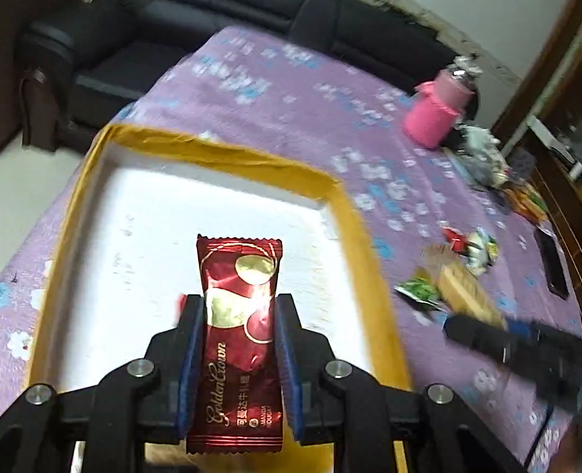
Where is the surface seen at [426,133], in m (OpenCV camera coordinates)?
(0.255, -0.183, 0.571)

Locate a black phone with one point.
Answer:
[553, 262]

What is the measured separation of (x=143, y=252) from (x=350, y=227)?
18.0 cm

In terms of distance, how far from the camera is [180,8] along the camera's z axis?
1.14 m

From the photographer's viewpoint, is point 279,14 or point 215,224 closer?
point 215,224

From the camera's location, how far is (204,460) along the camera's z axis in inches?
5.73

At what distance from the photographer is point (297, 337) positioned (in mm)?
94

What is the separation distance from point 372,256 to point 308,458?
0.17m

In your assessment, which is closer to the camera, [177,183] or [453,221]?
[177,183]

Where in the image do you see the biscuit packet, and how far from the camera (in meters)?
[470, 294], 0.164 meters

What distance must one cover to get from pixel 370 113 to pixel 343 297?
0.42 m

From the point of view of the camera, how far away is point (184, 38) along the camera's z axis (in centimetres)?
119.5

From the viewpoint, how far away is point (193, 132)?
32.5 centimetres

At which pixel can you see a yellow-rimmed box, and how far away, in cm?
[362,232], 29.3 cm

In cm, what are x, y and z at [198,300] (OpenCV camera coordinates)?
(-3.0, 2.1, 10.8)

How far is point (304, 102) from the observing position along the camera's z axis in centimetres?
50.3

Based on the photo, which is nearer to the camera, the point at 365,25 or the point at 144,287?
the point at 144,287

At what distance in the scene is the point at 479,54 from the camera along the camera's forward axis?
1.51 meters

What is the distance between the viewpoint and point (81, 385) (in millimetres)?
151

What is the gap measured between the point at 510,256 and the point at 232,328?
550 mm
